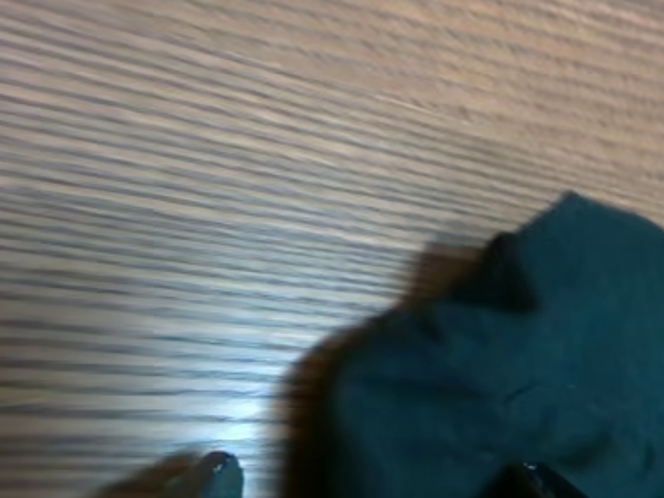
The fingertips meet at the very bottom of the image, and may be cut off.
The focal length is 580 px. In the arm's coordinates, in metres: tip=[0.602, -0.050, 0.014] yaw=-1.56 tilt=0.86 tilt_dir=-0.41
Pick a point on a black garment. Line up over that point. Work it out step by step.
Black garment: pixel (585, 366)
Where the gripper would land: (355, 481)
Gap right in the picture ≈ 0.059 m
Gap up in the picture ≈ 0.025 m
Picture right, in the arm's axes = (cos(yaw), sin(yaw)) = (cos(-1.56), sin(-1.56)) = (0.011, -1.000)
Picture up, in the arm's axes = (-sin(yaw), cos(yaw)) = (1.000, 0.011)
Move = gap right · picture right + gap up · picture up = 0.059 · (0.011, -1.000) + 0.025 · (1.000, 0.011) = (0.026, -0.059) m
New position = tip + move = (0.602, -0.050) + (0.026, -0.059) = (0.628, -0.109) m
Length of the move = √(0.026² + (-0.059)²) = 0.064 m
Lined up already (within 0.02 m)? 0.064 ≥ 0.02, so no
